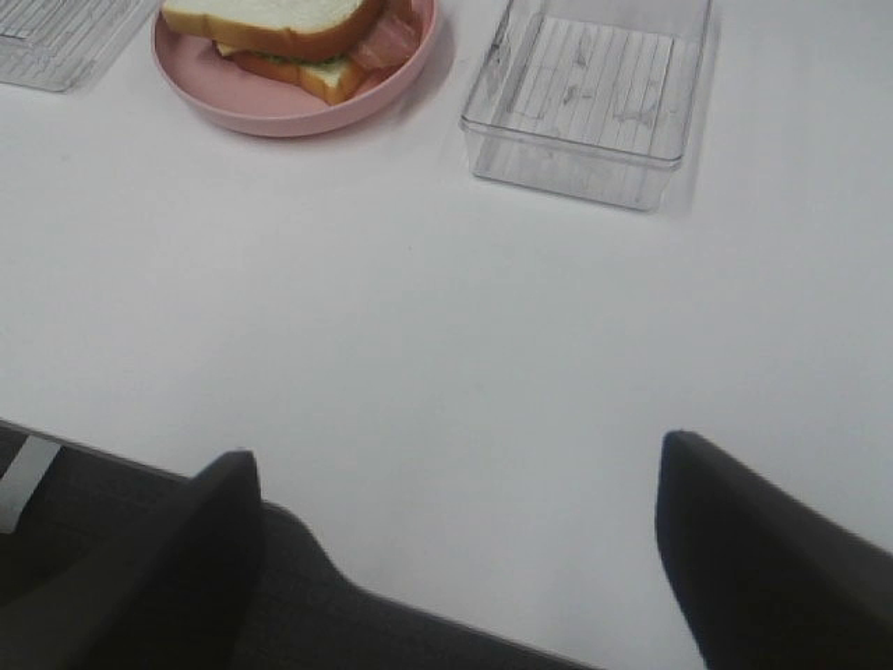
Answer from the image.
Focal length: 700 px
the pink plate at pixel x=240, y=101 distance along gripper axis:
15.9 inches
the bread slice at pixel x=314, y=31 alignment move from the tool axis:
3.0 inches to the left / 3.1 inches up
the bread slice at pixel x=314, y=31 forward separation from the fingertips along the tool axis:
15.4 inches
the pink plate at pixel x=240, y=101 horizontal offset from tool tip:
5.2 inches to the left
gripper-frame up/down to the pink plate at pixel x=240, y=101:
1.4 inches up
